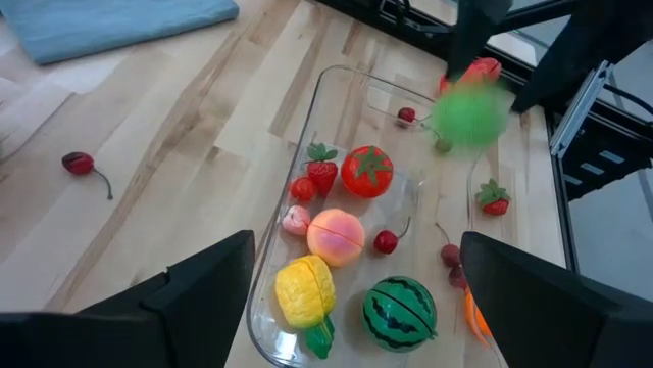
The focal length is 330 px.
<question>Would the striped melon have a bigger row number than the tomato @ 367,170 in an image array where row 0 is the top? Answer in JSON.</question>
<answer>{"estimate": "yes"}</answer>
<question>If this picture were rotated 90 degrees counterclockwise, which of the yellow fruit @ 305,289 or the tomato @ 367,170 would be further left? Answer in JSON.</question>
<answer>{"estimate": "the tomato"}</answer>
